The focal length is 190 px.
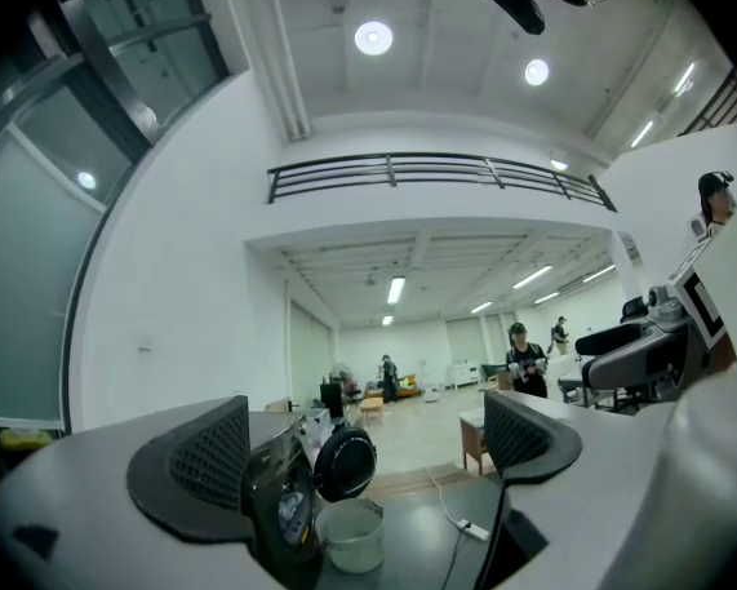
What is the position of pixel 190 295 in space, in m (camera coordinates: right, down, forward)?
(-1.266, -0.011, 1.106)

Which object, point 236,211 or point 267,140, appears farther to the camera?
point 267,140

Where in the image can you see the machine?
(280, 502)

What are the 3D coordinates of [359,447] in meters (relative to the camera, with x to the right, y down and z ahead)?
(-0.058, 0.957, 1.029)

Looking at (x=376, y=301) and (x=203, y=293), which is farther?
(x=376, y=301)

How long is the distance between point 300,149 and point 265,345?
325.0 centimetres

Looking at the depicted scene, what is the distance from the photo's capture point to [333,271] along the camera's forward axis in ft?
11.078

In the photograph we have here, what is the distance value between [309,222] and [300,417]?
1.750 metres

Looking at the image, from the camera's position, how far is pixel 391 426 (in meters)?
3.567

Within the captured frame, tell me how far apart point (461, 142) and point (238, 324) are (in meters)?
4.346

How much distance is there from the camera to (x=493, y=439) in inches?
3.40

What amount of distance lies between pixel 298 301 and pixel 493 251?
147.90 inches

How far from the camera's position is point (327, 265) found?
3129 mm

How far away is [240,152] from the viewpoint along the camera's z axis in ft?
5.622

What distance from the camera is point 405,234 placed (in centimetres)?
254.5

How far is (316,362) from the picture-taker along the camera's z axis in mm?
4385

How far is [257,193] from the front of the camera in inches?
85.00

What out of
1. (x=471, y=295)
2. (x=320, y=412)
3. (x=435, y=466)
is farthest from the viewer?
(x=471, y=295)
